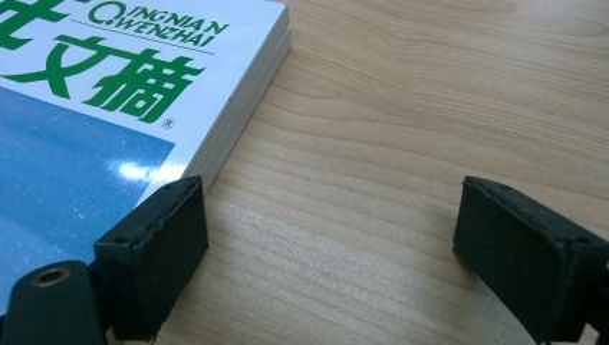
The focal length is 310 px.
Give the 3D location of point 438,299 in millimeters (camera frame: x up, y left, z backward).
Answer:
(-39, -41, -95)

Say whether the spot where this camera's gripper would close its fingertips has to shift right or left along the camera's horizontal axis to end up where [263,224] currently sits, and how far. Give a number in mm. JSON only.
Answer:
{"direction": "left", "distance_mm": 23}

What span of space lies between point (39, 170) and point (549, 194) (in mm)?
169

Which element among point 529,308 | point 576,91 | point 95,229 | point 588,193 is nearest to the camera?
point 529,308

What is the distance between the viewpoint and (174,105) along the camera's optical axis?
0.105 meters

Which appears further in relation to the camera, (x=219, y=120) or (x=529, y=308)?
(x=219, y=120)

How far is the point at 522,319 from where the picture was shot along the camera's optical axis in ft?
0.219

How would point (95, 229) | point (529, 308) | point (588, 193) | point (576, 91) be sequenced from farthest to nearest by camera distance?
point (576, 91), point (588, 193), point (95, 229), point (529, 308)

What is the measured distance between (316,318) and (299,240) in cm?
2.4

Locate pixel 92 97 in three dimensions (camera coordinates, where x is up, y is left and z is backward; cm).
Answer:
(2.6, 7.4, -10.8)

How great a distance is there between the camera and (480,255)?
7.8 centimetres

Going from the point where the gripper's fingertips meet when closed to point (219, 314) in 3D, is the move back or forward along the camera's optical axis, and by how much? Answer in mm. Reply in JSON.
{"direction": "back", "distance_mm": 19}

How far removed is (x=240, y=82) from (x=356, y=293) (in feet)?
0.265

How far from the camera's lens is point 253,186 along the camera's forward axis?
114mm

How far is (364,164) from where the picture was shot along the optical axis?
117mm

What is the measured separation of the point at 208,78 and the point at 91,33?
0.189 ft

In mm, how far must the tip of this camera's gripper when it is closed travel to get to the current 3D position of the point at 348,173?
10

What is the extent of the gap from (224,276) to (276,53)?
90 millimetres

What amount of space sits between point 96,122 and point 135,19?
53 millimetres

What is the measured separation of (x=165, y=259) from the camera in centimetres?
6.6

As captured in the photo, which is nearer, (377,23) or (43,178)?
(43,178)

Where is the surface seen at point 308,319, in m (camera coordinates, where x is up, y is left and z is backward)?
(-0.044, -0.001, -0.092)

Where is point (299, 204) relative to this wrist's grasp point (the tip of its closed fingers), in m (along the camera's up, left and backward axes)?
(-0.005, 0.010, 0.002)

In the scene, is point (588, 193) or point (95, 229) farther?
point (588, 193)

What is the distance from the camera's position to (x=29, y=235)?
0.085 meters

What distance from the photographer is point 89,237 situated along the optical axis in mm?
84

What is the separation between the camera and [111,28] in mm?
125
